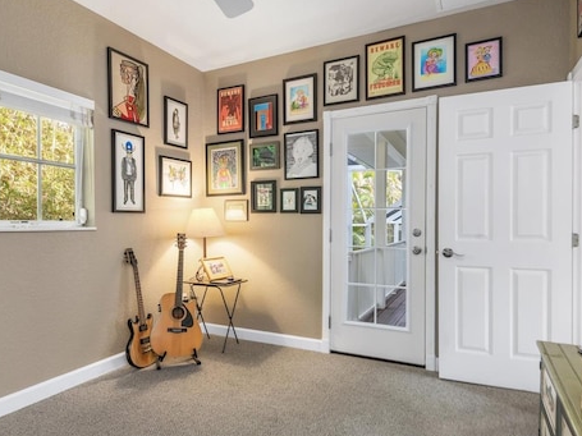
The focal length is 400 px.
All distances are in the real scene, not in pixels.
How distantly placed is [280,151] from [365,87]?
88 centimetres

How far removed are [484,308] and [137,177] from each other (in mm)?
2723

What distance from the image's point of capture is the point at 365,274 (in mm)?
3332

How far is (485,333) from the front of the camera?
111 inches

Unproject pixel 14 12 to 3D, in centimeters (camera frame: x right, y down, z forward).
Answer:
(-166, -124, 221)

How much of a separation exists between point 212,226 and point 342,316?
1335mm

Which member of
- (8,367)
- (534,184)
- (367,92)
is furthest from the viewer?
(367,92)

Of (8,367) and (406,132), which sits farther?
(406,132)

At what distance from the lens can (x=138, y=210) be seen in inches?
122

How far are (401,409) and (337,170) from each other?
1.83 meters

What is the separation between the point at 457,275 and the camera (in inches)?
114

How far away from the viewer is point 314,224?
3.47 m

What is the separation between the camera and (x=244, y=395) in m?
2.52

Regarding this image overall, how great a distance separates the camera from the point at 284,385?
2713mm

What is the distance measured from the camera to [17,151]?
2.31 meters

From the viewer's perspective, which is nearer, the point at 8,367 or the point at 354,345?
the point at 8,367

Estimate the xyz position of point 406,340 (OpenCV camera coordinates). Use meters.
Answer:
(0.88, 0.95, 3.17)

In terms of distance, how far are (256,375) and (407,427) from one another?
1.09 m

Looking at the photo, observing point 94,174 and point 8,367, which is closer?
point 8,367

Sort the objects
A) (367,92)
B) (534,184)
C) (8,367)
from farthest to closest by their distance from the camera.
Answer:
(367,92) > (534,184) > (8,367)

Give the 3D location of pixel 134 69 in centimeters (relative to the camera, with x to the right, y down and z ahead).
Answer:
(-126, -120, 307)

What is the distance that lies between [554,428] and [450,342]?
1.30 meters

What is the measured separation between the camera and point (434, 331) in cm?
307
